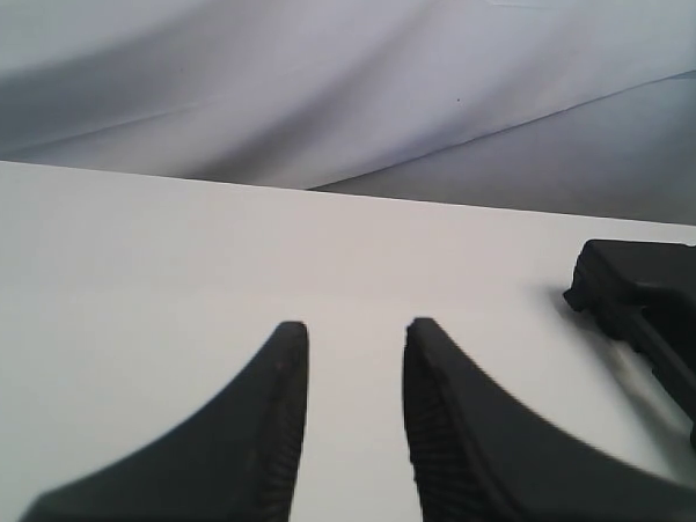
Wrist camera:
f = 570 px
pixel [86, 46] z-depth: 886 mm
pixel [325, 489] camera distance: 343 mm
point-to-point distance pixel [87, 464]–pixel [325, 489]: 140 mm
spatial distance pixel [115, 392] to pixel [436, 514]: 348 mm
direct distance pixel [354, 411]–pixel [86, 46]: 776 mm
